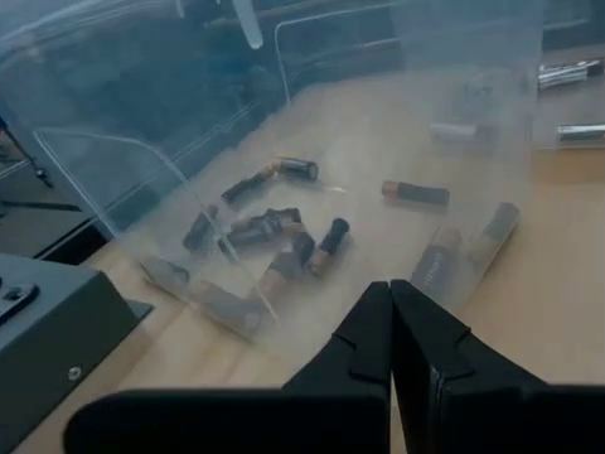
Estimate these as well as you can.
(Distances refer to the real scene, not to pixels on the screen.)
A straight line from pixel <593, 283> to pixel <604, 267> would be 1 centimetre long.
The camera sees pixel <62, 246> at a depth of 31 centimetres.
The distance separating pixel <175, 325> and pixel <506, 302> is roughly 17 centimetres.
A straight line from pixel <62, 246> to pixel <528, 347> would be 31 centimetres long.
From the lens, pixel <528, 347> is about 15 centimetres away.
